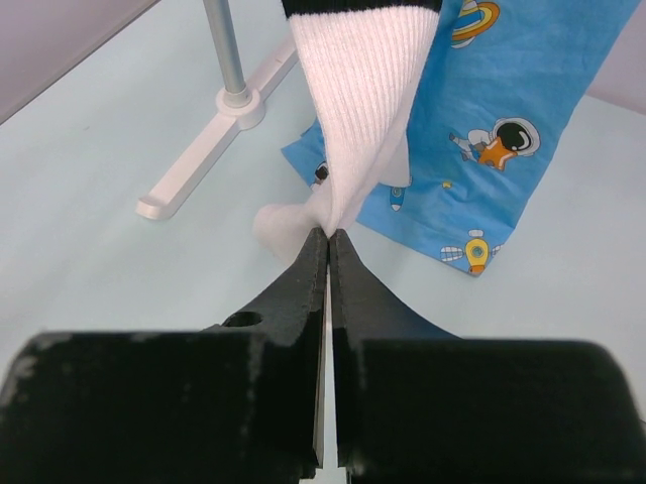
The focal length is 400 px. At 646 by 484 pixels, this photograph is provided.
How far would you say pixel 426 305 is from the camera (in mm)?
415

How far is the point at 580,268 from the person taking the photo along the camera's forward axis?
440 mm

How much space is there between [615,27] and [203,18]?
0.680 m

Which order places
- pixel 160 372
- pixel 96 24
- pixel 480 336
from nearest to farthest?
pixel 160 372 < pixel 480 336 < pixel 96 24

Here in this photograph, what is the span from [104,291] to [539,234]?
1.623 feet

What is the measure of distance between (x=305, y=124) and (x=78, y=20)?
386 mm

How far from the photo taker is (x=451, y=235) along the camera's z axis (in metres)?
0.428

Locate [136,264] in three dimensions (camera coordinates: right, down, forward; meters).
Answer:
(-0.210, 0.041, 0.442)

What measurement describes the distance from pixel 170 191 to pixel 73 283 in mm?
146

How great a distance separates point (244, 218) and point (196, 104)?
22.6cm

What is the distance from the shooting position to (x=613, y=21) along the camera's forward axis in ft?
0.787

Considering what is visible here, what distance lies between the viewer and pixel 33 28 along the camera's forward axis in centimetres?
56.6

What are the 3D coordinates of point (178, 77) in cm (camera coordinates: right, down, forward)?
(-23.3, -23.7, 63.5)

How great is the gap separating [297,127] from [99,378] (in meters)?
0.560

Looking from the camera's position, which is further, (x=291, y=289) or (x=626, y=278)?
(x=626, y=278)

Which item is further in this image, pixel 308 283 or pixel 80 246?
pixel 80 246

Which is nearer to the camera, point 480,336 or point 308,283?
point 308,283

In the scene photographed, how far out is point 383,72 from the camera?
0.114 metres

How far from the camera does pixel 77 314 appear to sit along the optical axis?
408mm

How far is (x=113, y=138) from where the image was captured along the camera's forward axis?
1.817ft

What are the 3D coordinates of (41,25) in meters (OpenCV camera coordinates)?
(-0.402, -0.283, 0.572)

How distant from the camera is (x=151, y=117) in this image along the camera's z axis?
0.580 meters

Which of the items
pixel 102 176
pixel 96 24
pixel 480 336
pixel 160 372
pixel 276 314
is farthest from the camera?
pixel 96 24
